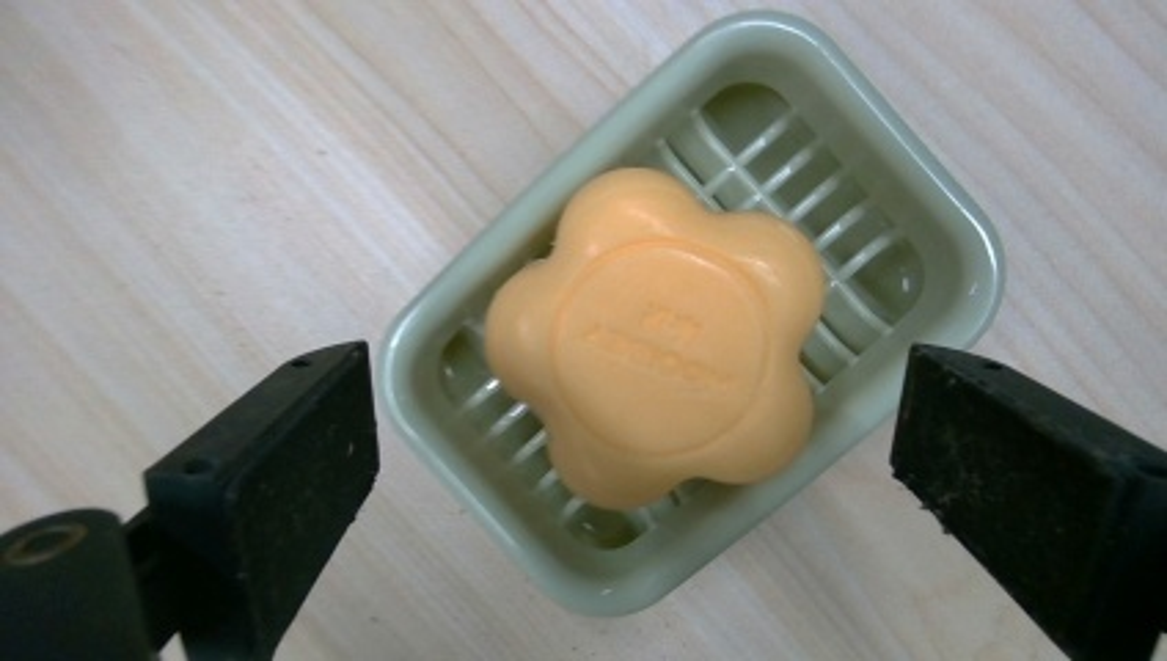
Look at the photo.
(1) The pale green slatted soap dish at 950,235 narrower than 60 millimetres? Reply YES or NO.
Solution: NO
(2) Direction check: does moving the orange flower-shaped soap to the pale green slatted soap dish at 950,235 mean going left or right in the image?
Solution: right
(3) To place the orange flower-shaped soap at the pale green slatted soap dish at 950,235, would a person move it down or up in the picture?
Solution: up
